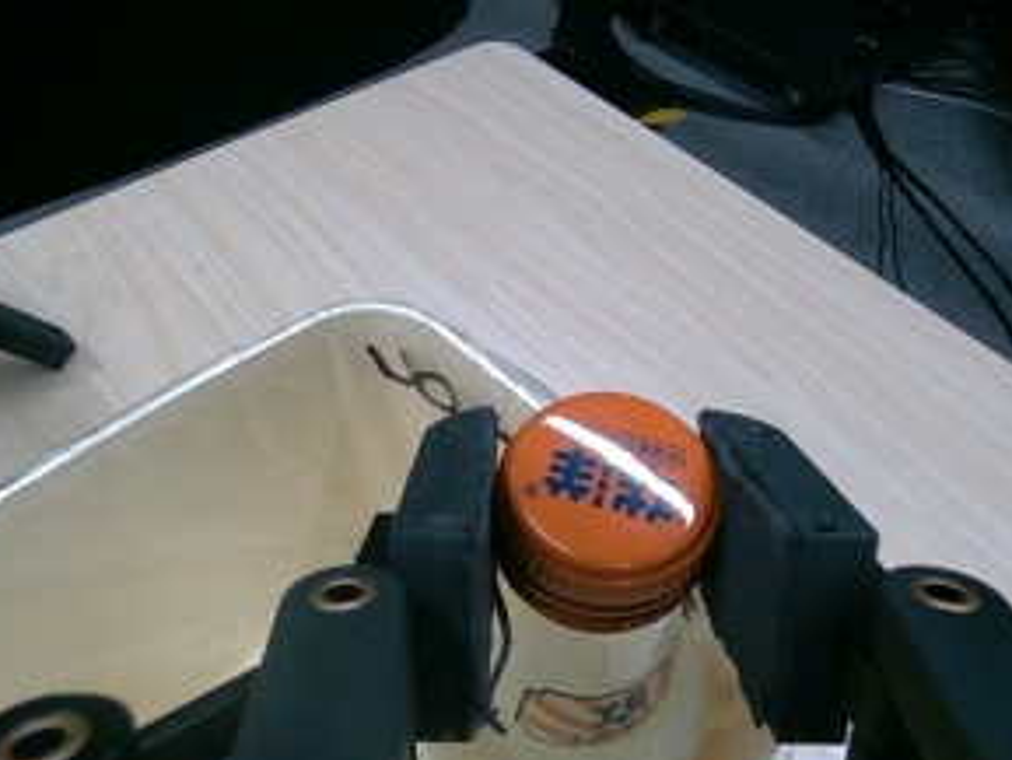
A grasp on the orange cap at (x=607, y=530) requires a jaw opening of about 2.5 cm.
